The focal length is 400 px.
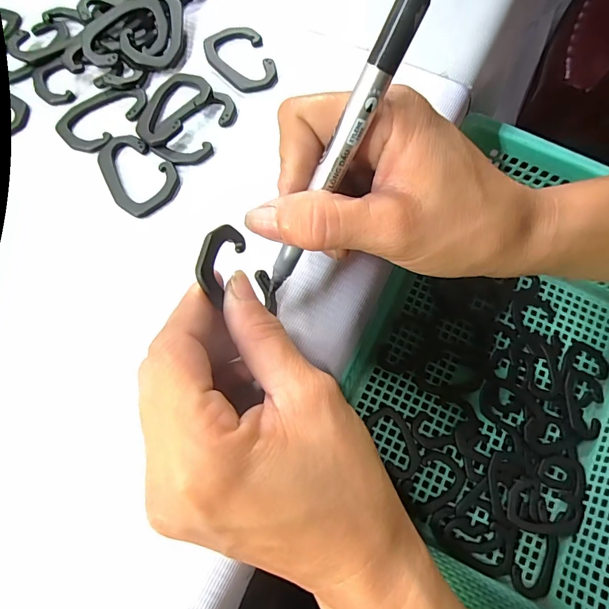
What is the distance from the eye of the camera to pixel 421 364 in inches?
13.06

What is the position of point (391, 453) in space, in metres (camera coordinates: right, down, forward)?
(0.067, 0.115, 0.311)

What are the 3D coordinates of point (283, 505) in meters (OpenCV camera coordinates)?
(-0.006, 0.057, 0.114)

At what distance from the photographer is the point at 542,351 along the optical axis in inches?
13.16

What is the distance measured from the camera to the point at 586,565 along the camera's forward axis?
0.270 meters

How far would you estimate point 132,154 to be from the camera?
225 mm

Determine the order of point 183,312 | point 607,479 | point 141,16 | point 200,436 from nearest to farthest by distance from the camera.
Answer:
point 200,436 → point 183,312 → point 141,16 → point 607,479

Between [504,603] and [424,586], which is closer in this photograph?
[424,586]

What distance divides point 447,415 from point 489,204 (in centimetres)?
22.1

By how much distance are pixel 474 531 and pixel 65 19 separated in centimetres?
45.1

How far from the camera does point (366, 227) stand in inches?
5.51

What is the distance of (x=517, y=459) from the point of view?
302mm

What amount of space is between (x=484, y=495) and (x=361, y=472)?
0.762 feet

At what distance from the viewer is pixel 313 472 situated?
12.1 centimetres

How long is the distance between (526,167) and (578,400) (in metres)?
0.190

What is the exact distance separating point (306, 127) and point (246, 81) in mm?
117

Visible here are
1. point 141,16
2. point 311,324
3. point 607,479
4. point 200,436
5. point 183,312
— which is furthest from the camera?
point 607,479

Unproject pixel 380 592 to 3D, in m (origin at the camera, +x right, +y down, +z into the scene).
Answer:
(0.024, 0.089, 0.124)

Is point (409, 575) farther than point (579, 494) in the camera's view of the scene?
No

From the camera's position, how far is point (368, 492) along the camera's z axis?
4.97 inches

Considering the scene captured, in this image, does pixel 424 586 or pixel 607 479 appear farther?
pixel 607 479

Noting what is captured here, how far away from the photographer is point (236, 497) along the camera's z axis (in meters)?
0.110

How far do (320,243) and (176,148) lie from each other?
0.131 meters
